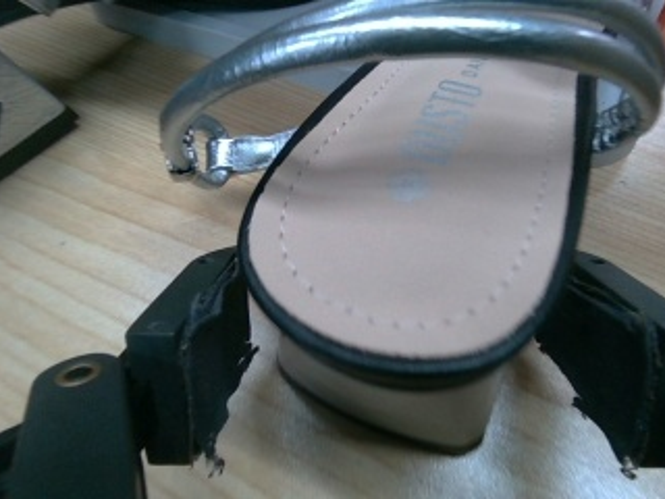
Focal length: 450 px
(1) what is distance between the surface at (466, 88) and the surface at (661, 373)
Spell it out.
Solution: Fifty-eight millimetres.
(2) The surface at (653, 221) and the surface at (516, 90): distance? Spell it out.
Solution: Seventy-four millimetres.
(3) Any idea how far the surface at (327, 279) is from the surface at (491, 344)? Spell it out.
Solution: Twenty-three millimetres.
